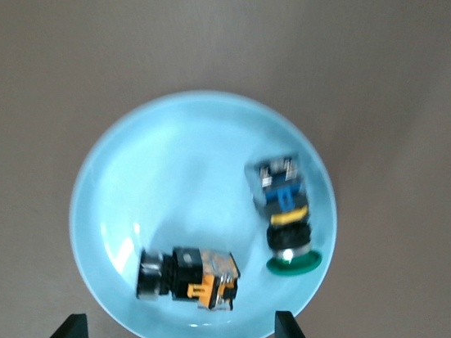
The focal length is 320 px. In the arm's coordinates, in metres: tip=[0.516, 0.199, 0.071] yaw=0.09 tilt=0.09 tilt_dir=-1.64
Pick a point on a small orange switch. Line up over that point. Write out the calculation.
Small orange switch: pixel (191, 277)
Spot straight below the gripper: (188, 283)
Gap right in the image ≈ 0.002 m
Gap up in the image ≈ 0.004 m
Image right, in the arm's axes = (cos(yaw), sin(yaw)) = (cos(0.09), sin(0.09)) = (0.996, 0.090)
Image up, in the arm's axes = (-sin(yaw), cos(yaw)) = (-0.090, 0.996)
Move = gap right × image right + gap up × image up = 0.002 × (0.996, 0.090) + 0.004 × (-0.090, 0.996) = (0.002, 0.004) m
New position = tip + move = (0.516, 0.199) + (0.002, 0.004) = (0.518, 0.203) m
Distance to move = √(0.002² + 0.004²) = 0.004 m
Lined up already (within 0.02 m)? 0.004 < 0.02, so yes
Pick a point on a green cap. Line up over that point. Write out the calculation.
Green cap: pixel (285, 218)
Spot straight below the gripper: (188, 283)
Gap right in the image ≈ 0.062 m
Gap up in the image ≈ 0.043 m
Image right, in the arm's axes = (cos(yaw), sin(yaw)) = (cos(0.09), sin(0.09)) = (0.996, 0.090)
Image up, in the arm's axes = (-sin(yaw), cos(yaw)) = (-0.090, 0.996)
Move = gap right × image right + gap up × image up = 0.062 × (0.996, 0.090) + 0.043 × (-0.090, 0.996) = (0.058, 0.048) m
New position = tip + move = (0.516, 0.199) + (0.058, 0.048) = (0.574, 0.247) m
Distance to move = √(0.058² + 0.048²) = 0.075 m
Lined up already (within 0.02 m)? 0.075 ≥ 0.02, so no
